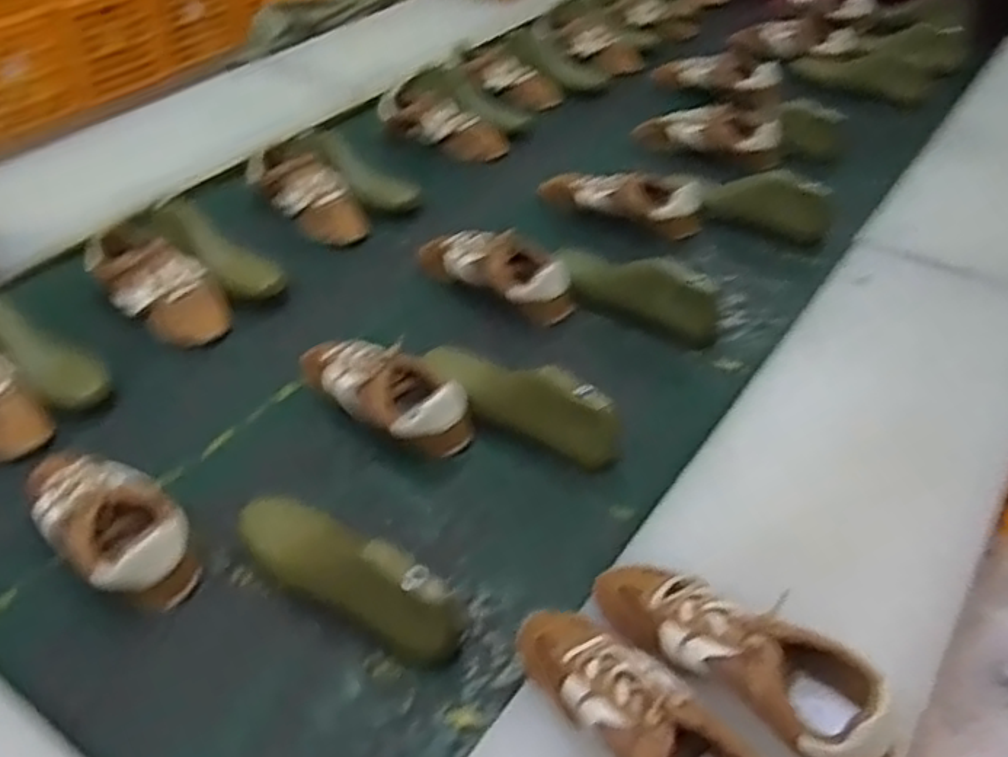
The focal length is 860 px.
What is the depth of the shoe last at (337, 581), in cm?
72.7
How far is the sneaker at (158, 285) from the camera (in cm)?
104.8
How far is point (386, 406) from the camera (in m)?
0.868
